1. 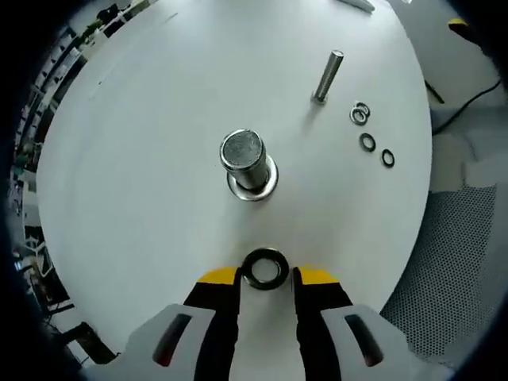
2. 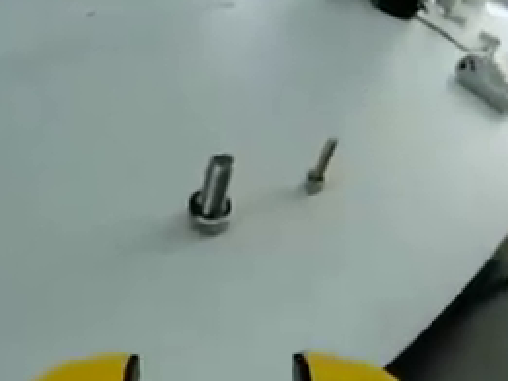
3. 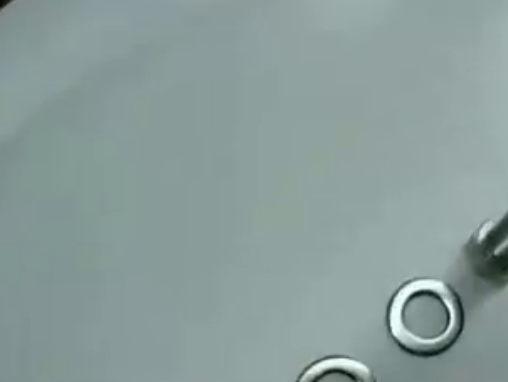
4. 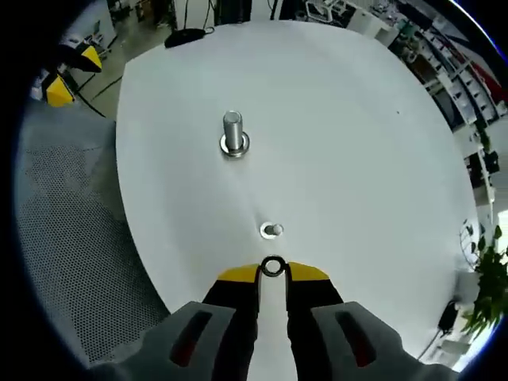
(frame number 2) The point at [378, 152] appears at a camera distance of forty-seven centimetres.
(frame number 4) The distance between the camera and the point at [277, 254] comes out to nineteen centimetres.
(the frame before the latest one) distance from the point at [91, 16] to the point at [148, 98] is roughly twenty-four centimetres
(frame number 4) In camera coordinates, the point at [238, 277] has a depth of eight centimetres.
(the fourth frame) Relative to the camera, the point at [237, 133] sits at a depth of sixteen centimetres.
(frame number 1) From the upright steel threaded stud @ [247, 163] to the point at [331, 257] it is eleven centimetres.
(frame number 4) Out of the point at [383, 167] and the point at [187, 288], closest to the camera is the point at [187, 288].
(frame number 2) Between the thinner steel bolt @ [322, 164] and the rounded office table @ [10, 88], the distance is thirty-five centimetres.
